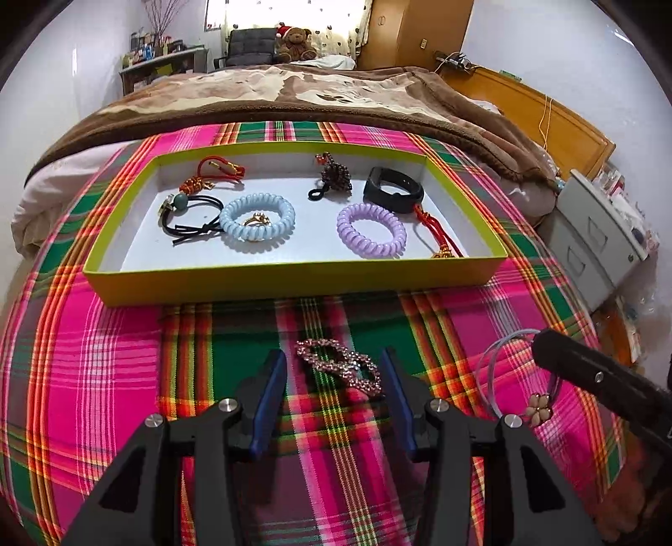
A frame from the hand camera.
Along the camera's viewing axis, point (x=192, y=136) is 0.272 meters out.
Going straight from point (x=263, y=188) to point (x=192, y=136) covers 0.192 meters.
The camera's distance to point (x=426, y=163) is greater than its distance to point (x=334, y=485) by 0.147 meters.
Straight-line distance, point (x=421, y=140) to point (x=463, y=183): 0.127 meters.
Out of point (x=388, y=116) and point (x=263, y=188), the one further from the camera is point (x=388, y=116).
